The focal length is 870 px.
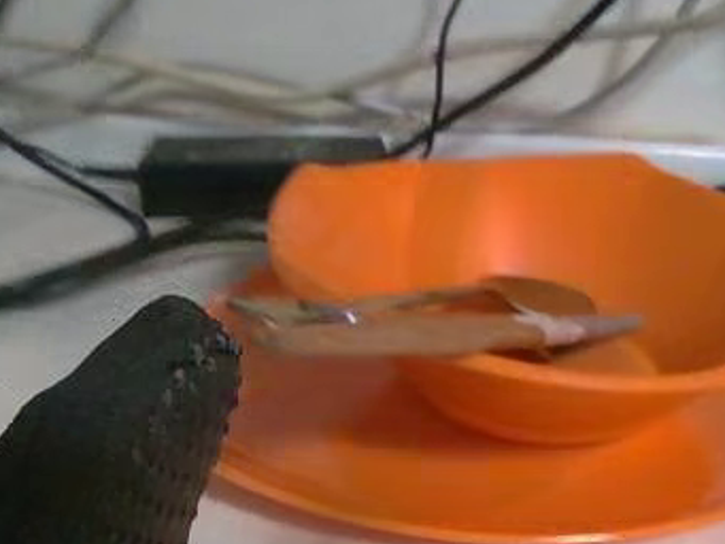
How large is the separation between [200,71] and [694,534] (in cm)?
37.0

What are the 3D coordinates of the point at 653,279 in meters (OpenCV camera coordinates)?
(0.116, 0.003, 0.335)

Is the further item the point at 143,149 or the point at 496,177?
the point at 143,149

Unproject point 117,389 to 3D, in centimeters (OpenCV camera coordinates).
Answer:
(-2.3, 1.1, 8.1)

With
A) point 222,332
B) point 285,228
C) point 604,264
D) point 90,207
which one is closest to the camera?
point 222,332

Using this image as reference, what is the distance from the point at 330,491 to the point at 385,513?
19 millimetres

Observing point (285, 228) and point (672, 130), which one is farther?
point (672, 130)

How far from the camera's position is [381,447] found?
264 millimetres

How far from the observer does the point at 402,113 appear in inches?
19.15

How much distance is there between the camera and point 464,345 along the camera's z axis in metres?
0.21

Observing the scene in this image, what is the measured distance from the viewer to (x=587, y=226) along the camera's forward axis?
35.8 cm

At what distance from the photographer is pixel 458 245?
0.36 m

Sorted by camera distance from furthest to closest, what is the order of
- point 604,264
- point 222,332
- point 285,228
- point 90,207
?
1. point 90,207
2. point 604,264
3. point 285,228
4. point 222,332

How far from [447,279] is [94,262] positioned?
6.20 inches

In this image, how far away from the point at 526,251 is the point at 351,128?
0.570 feet

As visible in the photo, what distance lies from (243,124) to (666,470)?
330mm

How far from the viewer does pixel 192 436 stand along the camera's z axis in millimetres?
88

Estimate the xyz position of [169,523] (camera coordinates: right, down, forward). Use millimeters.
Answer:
(-18, 24, 81)

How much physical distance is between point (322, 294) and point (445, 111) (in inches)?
10.05

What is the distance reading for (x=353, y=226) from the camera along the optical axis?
32.8 cm

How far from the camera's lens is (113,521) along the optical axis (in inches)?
2.76

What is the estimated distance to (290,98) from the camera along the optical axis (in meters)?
0.48
